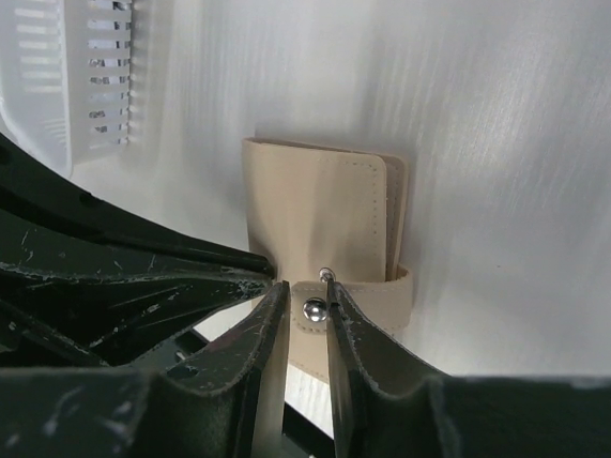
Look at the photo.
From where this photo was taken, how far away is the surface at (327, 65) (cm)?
about 16.1 cm
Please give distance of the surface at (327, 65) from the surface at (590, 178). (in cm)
about 9.8 cm
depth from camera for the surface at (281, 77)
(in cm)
about 17.7 cm
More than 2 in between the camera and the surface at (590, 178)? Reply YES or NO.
YES
